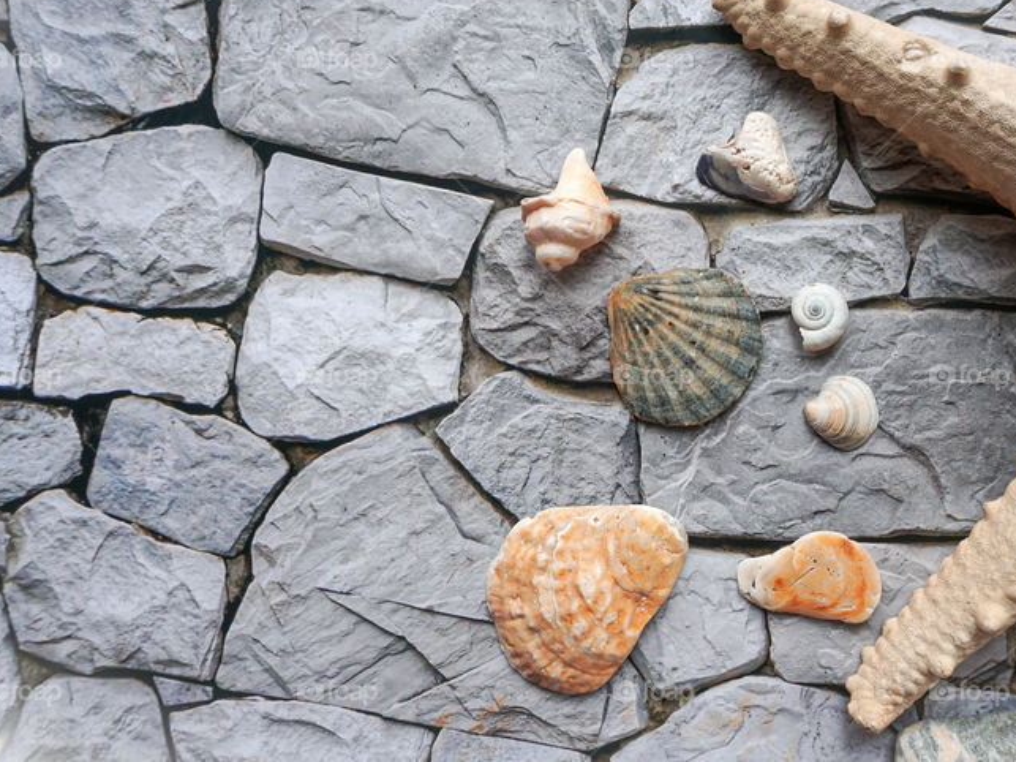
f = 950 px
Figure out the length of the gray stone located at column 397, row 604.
~3.3 inches.
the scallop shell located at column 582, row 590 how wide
~1.7 inches.
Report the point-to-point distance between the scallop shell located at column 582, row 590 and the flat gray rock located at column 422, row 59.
~4.4 inches.
